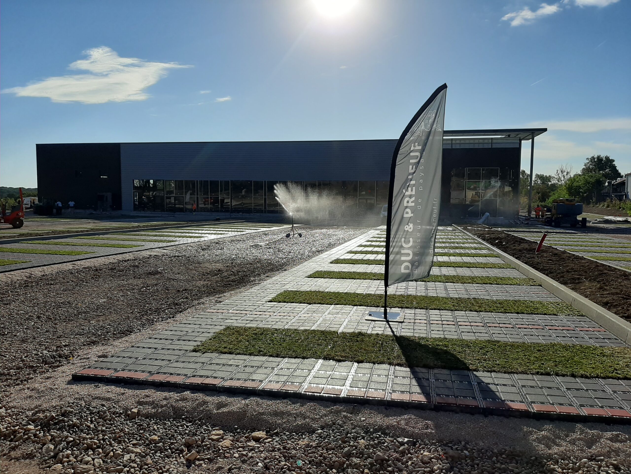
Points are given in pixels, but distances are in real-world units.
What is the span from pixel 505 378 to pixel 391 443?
1.82 meters

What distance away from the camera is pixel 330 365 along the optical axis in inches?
200

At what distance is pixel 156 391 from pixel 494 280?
27.7ft

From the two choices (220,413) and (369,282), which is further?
(369,282)

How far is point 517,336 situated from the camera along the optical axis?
20.4ft

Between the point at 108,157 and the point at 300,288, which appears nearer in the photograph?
the point at 300,288

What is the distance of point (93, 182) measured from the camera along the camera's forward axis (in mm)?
50562

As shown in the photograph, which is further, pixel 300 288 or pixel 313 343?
pixel 300 288

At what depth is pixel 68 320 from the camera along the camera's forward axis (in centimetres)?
727

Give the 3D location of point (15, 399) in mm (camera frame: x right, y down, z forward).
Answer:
(-2890, 1557, 4375)

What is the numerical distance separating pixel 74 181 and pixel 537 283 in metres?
52.1

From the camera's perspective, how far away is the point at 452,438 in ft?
12.0

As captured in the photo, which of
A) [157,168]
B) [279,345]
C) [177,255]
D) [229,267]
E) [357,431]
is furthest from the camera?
[157,168]

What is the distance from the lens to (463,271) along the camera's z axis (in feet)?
39.4

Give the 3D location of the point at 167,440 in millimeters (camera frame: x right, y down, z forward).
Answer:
(-1192, 1630, 3656)

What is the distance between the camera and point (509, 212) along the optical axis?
131 feet

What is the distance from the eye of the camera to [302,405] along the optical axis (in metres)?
4.18

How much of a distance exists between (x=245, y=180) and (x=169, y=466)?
44366 mm

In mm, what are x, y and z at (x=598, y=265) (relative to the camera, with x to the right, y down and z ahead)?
(7460, 757, 11992)

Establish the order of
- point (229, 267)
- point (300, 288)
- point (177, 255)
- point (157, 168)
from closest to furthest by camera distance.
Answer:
point (300, 288) < point (229, 267) < point (177, 255) < point (157, 168)

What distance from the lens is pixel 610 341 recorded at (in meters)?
6.00

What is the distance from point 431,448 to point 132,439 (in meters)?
2.38

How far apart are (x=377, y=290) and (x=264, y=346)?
4.25m
